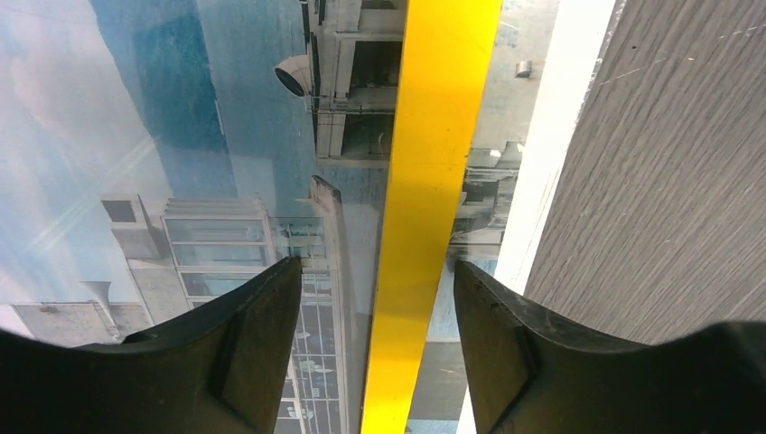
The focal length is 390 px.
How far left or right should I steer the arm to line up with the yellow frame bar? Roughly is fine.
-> right by 2 cm
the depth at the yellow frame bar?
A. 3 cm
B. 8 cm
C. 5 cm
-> B
